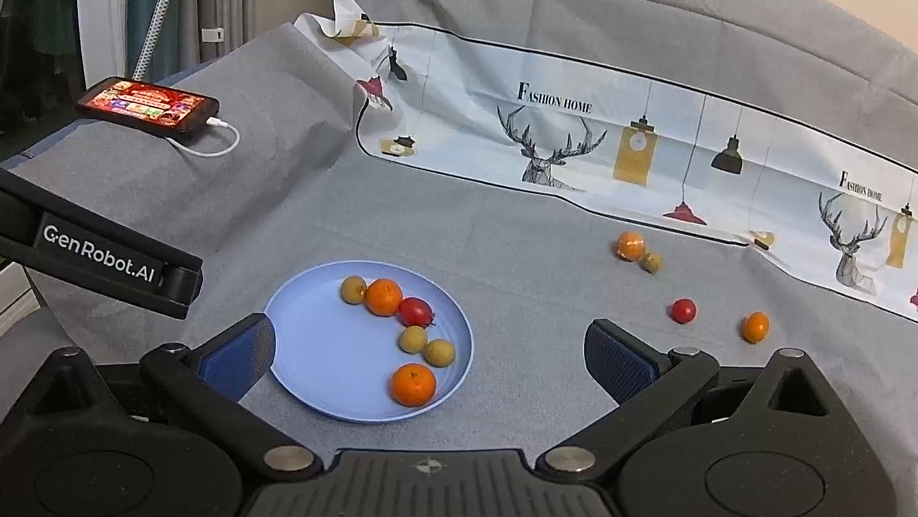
(1) Looking at this photo, is the red tomato located at [415, 314] or the small orange located at [411, 386] farther from where the picture was taken?
Solution: The red tomato
(2) width of the small orange located at [411, 386]? Roughly is fine.
Solution: 4 cm
(3) Measure how far the small orange located at [411, 386] and the blue plate located at [337, 354] are from each other. Roughly is fine.
Solution: 8 cm
